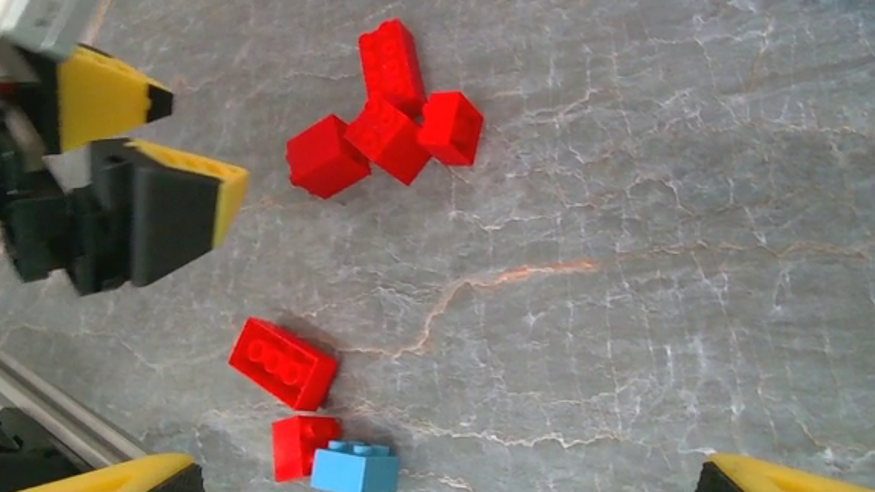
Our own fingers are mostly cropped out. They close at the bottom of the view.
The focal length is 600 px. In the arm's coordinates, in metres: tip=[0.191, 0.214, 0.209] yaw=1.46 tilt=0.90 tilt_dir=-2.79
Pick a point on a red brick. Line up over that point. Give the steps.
Red brick: pixel (283, 361)
Spot straight below the gripper: (670, 465)
Gap right in the picture ≈ -0.204 m
Gap up in the picture ≈ 0.056 m
Picture right, in the arm's axes = (cos(yaw), sin(yaw)) = (cos(1.46), sin(1.46)) = (0.111, 0.994)
Picture up, in the arm's axes = (-sin(yaw), cos(yaw)) = (-0.994, 0.111)
Move = gap right × picture right + gap up × picture up = -0.204 × (0.111, 0.994) + 0.056 × (-0.994, 0.111) = (-0.078, -0.197) m
Goal = tip + move = (0.191, 0.214) + (-0.078, -0.197) = (0.113, 0.017) m
Distance to move = √((-0.078)² + (-0.197)²) = 0.212 m
Lined up before the move (within 0.02 m)? 0.212 ≥ 0.02, so no
